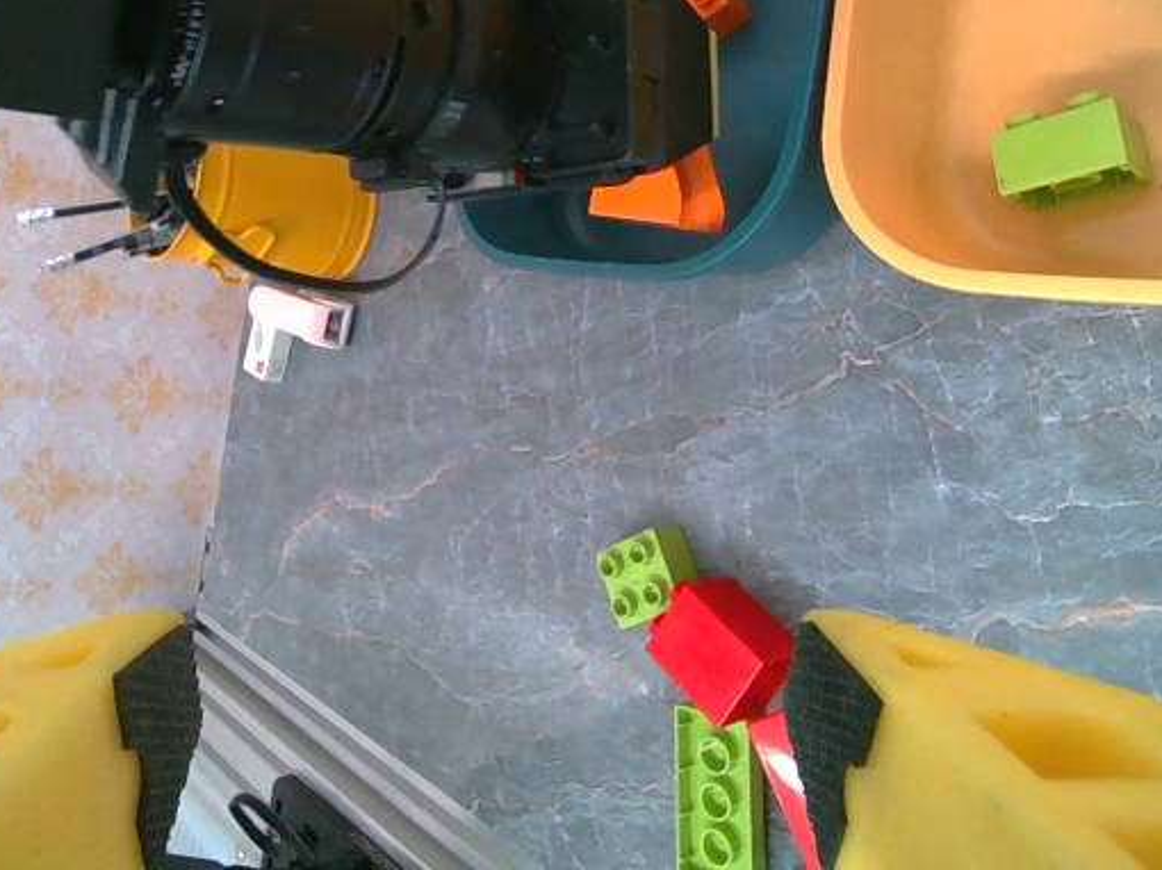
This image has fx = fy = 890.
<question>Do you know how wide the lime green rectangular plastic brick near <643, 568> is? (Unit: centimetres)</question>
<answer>3.6cm</answer>
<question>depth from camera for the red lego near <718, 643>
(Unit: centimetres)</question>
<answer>30.8cm</answer>
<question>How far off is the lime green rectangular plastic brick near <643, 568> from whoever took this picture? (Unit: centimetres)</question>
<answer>34.9cm</answer>
